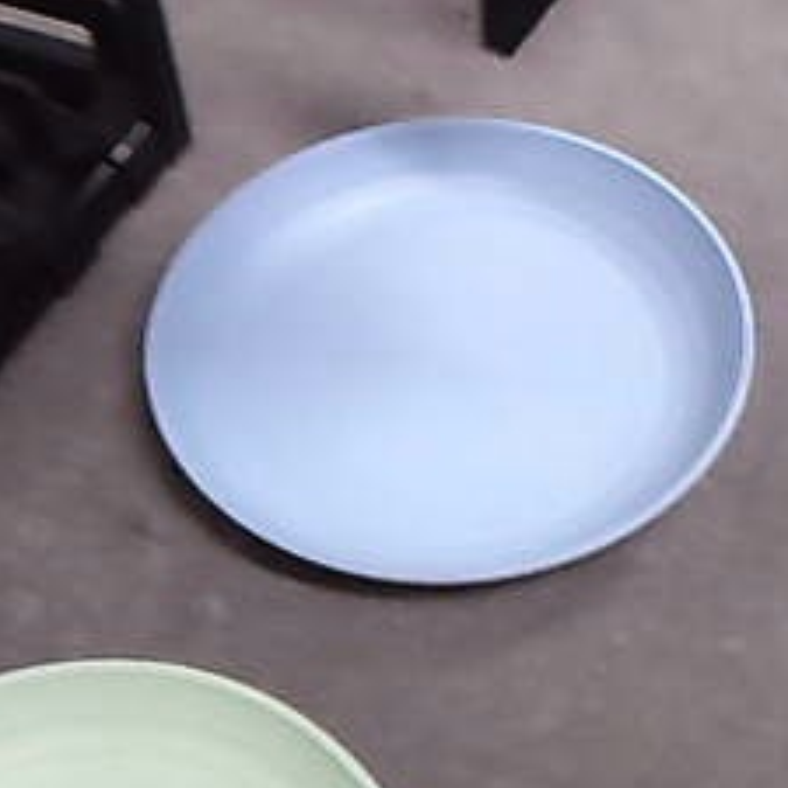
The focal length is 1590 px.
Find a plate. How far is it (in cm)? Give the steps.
Position in the image: (450, 348)
Edge pixels: (145, 351), (751, 351)
Size in pixels = 751 − 145 = 606 px
True size ≈ 20.2 cm
Depth = focal length × true size ÷ size in pixels = 1590 × 20.2 ÷ 606 = 53.0 cm
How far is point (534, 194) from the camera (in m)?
0.588
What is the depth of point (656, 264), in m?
0.562
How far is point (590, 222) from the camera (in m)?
0.578
